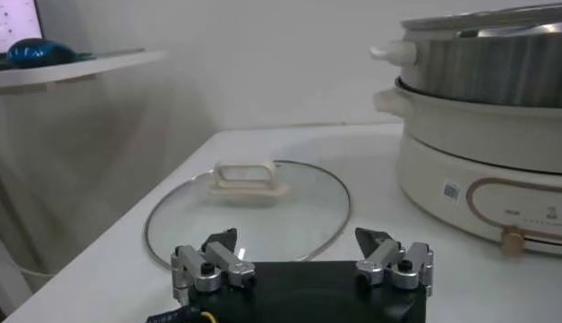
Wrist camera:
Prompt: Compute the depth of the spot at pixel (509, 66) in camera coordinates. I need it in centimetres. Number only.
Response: 23.9

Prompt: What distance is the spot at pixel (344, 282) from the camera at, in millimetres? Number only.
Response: 150

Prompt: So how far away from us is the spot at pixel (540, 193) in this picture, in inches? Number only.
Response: 10.1

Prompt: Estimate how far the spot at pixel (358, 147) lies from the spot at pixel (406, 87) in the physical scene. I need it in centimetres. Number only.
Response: 24.5

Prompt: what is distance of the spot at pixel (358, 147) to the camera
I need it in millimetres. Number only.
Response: 590

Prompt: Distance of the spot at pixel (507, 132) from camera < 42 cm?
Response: Yes

